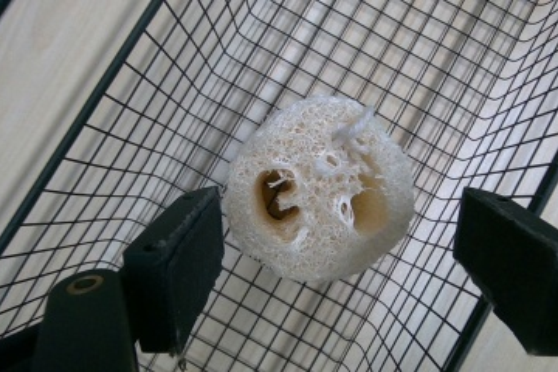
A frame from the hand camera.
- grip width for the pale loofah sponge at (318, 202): 5.9 cm
